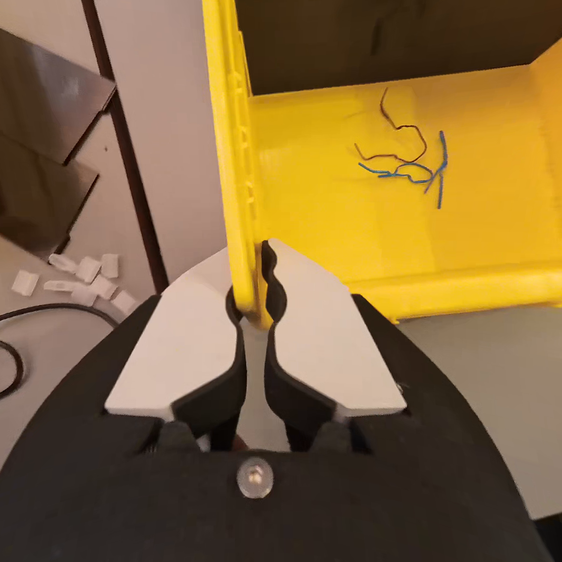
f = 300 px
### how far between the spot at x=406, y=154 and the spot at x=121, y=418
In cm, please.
21.0 cm.

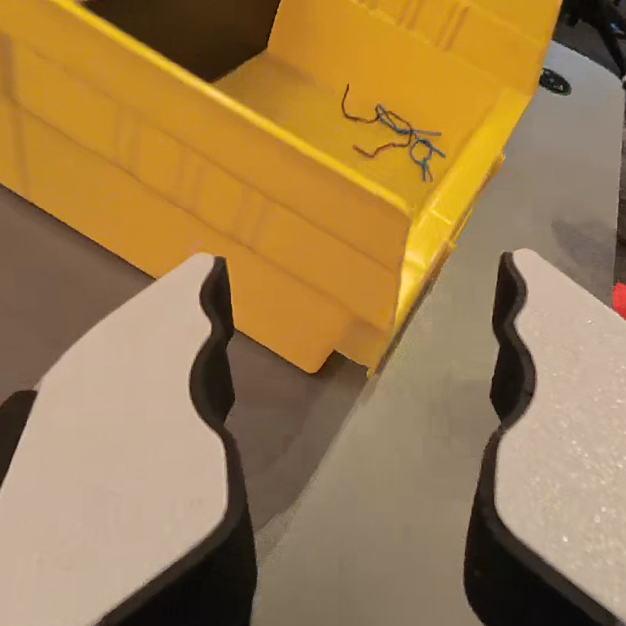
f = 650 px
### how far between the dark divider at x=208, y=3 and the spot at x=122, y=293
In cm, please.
14.2 cm.

